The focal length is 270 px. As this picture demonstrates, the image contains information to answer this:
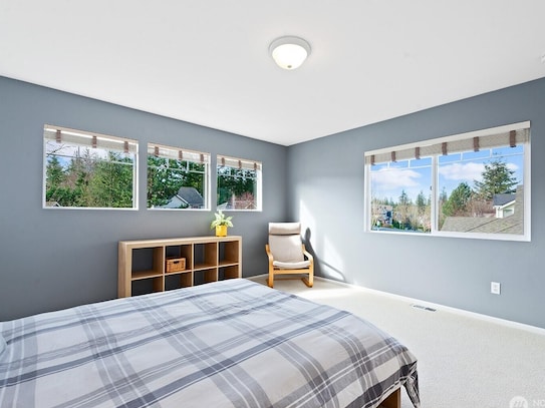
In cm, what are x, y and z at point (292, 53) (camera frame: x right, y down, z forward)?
(16, -120, 220)

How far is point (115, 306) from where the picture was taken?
189cm

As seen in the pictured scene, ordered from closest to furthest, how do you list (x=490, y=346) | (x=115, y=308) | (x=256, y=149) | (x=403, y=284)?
(x=115, y=308)
(x=490, y=346)
(x=403, y=284)
(x=256, y=149)

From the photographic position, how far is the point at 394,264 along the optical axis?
3748 mm

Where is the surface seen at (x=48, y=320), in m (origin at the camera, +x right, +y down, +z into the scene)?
(-1.29, 0.67, 1.62)

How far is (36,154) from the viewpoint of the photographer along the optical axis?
9.82ft

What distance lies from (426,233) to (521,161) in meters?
1.25

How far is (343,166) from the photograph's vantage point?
4422 mm

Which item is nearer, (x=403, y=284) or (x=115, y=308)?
(x=115, y=308)

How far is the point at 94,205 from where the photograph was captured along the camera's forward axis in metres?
3.43

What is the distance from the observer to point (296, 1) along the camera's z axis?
1760mm

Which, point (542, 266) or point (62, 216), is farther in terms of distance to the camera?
point (62, 216)

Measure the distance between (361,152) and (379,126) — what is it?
0.45m

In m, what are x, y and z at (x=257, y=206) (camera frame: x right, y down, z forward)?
(-0.26, 0.04, 5.00)

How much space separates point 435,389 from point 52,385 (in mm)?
2118

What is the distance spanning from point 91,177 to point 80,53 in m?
1.55

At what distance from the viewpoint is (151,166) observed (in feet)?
12.6

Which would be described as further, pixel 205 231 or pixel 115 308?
pixel 205 231

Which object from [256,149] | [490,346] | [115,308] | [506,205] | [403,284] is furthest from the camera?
[256,149]

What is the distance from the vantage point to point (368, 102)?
10.7 ft

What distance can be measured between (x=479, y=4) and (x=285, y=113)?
7.36ft

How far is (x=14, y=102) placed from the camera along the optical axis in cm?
287

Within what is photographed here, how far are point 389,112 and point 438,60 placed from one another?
123 centimetres
